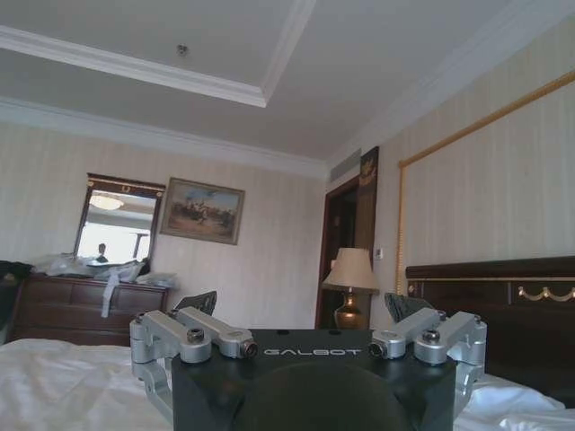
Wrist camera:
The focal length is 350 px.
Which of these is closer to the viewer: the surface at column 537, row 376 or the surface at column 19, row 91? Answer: The surface at column 537, row 376.
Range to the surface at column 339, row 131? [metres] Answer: 3.43 meters.
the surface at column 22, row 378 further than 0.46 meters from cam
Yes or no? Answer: Yes.
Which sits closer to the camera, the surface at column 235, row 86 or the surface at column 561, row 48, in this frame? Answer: The surface at column 561, row 48.
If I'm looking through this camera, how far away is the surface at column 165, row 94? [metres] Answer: 3.03 meters.
